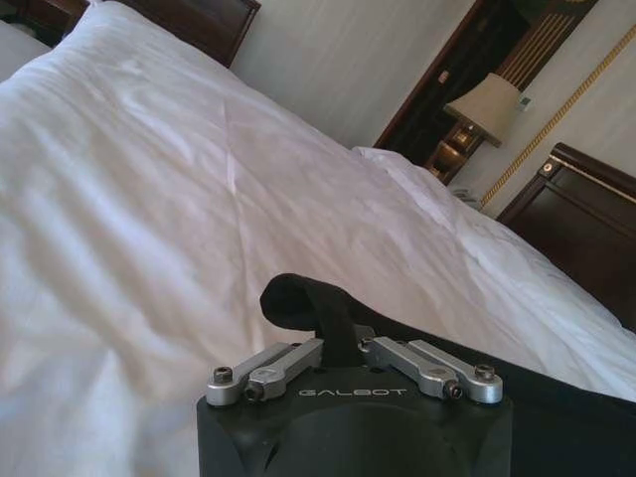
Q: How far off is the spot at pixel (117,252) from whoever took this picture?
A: ~13.0 in
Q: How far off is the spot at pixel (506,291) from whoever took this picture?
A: ~38.5 in
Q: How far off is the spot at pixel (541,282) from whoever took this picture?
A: ~41.8 in
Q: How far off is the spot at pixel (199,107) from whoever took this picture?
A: ~30.3 in
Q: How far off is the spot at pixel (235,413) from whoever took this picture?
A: ~4.3 in
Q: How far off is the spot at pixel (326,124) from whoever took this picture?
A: ~140.4 in
